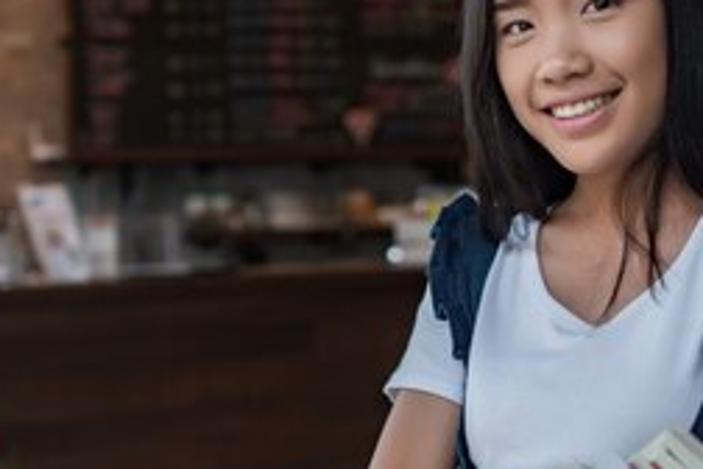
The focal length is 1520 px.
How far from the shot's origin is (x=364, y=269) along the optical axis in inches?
208

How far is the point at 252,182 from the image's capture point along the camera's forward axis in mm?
7663

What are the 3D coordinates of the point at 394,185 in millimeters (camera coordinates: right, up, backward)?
(225, 255, -7996)

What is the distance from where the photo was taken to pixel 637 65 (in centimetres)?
109

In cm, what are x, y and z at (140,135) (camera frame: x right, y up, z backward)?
(-98, 46, -706)

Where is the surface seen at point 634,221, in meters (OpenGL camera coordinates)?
(0.21, 0.01, -1.16)

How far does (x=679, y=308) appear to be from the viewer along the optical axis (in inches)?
42.6

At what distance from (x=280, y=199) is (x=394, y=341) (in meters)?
2.40

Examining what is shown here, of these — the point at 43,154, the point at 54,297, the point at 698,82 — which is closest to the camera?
the point at 698,82

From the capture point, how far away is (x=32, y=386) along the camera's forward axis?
4.73 metres

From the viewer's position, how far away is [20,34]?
6.97 metres

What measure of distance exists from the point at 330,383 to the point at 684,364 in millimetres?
4142

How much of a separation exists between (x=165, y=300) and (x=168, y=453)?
501 millimetres

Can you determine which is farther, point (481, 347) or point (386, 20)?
point (386, 20)

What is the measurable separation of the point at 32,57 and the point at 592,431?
622 cm

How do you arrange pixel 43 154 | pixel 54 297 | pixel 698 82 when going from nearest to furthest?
1. pixel 698 82
2. pixel 54 297
3. pixel 43 154

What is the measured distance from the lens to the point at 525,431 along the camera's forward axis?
111 centimetres

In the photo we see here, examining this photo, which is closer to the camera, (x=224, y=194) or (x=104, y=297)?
(x=104, y=297)

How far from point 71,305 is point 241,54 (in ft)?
9.08

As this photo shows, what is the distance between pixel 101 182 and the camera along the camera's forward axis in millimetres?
7272

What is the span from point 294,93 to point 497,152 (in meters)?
6.28

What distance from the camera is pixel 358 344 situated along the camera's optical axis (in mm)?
5221
